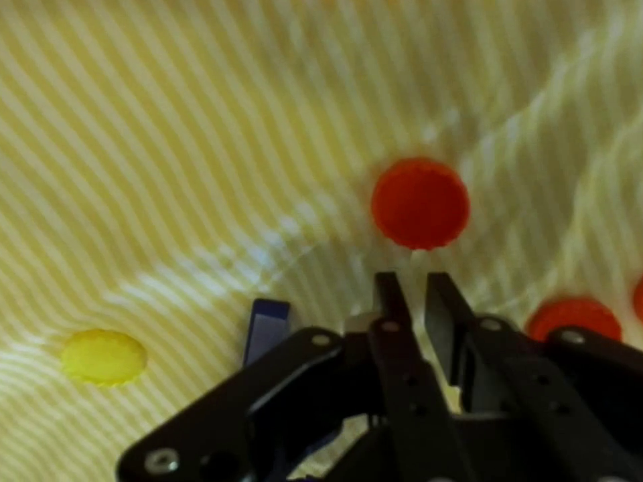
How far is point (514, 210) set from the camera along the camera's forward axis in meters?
0.17

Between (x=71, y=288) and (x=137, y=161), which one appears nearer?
(x=137, y=161)

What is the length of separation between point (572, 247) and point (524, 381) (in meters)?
0.10

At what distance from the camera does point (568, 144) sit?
15.8cm

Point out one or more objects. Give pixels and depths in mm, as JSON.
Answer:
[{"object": "yellow disc", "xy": [104, 356], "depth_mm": 202}, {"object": "orange disc", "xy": [420, 203], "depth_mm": 160}]

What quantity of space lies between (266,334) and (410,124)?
0.323 feet

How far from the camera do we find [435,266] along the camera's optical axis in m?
0.18

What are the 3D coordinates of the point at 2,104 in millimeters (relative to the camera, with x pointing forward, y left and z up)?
(156, 100, 43)

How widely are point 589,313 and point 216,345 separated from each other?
0.15 meters

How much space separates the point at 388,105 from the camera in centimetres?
15.0

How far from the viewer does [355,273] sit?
0.605ft

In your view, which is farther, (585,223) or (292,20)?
(585,223)

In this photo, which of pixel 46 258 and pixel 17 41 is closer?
pixel 17 41

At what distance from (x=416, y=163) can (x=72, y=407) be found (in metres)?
0.19

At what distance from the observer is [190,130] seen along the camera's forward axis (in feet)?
0.52

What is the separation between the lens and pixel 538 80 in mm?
144

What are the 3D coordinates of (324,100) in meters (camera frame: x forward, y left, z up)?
(0.151, -0.001, 0.043)

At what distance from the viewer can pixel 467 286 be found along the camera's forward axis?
183 mm
